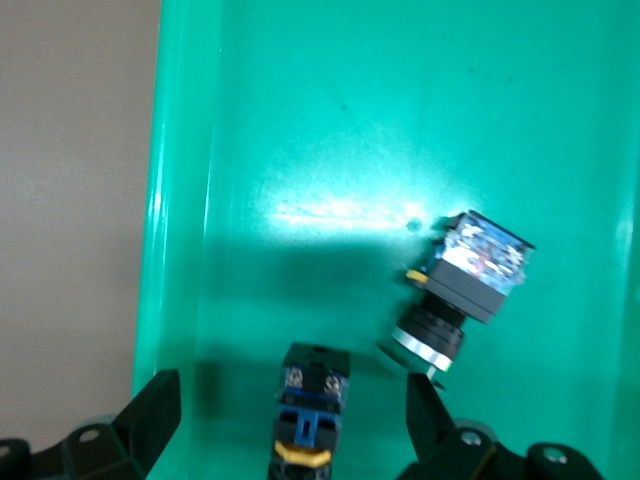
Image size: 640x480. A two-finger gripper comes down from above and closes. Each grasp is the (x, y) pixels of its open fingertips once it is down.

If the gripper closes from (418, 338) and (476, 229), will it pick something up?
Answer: No

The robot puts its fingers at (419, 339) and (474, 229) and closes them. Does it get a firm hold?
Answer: No

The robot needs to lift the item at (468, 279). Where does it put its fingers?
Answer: [[397, 248], [497, 321]]

